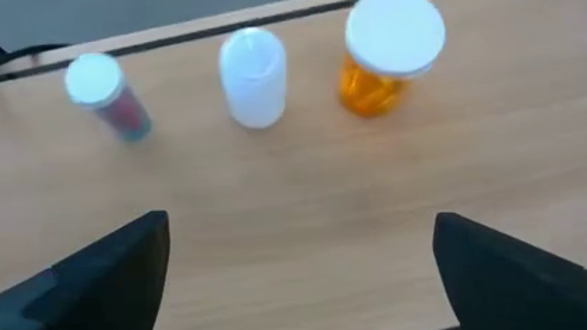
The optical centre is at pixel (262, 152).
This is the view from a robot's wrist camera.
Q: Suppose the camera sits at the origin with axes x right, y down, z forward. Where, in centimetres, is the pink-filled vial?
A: (-7.6, -2.8, 20.9)
